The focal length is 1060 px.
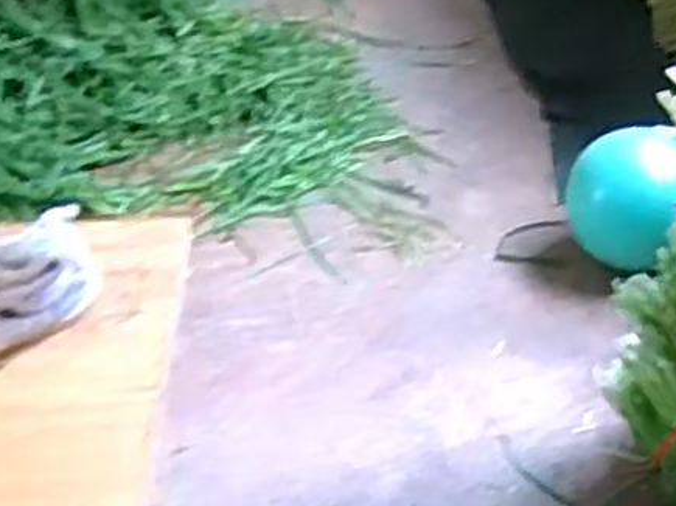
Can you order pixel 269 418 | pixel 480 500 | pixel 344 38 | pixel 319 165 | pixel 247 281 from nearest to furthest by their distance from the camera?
pixel 480 500 → pixel 269 418 → pixel 247 281 → pixel 319 165 → pixel 344 38

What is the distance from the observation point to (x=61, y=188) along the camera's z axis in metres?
1.87

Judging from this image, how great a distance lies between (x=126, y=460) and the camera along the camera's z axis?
1.994ft

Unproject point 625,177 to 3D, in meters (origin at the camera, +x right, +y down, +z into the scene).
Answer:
(0.433, -0.114, 1.552)

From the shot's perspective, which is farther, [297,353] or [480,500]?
[297,353]

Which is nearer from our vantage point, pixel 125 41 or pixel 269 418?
pixel 269 418

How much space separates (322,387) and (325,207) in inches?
17.67

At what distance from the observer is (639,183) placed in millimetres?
1540

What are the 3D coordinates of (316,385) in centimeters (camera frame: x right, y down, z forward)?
(-2.6, 17.8, 144.2)

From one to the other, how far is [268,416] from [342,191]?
57.0cm

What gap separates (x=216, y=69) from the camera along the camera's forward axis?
2.11m

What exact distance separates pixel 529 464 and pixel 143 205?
2.663 ft

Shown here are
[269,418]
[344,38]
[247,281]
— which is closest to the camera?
[269,418]

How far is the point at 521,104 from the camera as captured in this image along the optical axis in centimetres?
214.8

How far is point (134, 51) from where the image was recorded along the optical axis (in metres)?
2.07

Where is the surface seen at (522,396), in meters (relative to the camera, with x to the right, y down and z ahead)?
(0.247, 0.193, 1.397)

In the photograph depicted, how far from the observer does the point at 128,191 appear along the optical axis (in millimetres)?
1830

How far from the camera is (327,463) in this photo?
4.329 ft

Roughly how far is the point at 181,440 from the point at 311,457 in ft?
0.53

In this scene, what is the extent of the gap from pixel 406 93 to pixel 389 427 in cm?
94.1

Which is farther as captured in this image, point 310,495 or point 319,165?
point 319,165

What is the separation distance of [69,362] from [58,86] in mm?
1387

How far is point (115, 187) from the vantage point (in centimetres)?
185.1
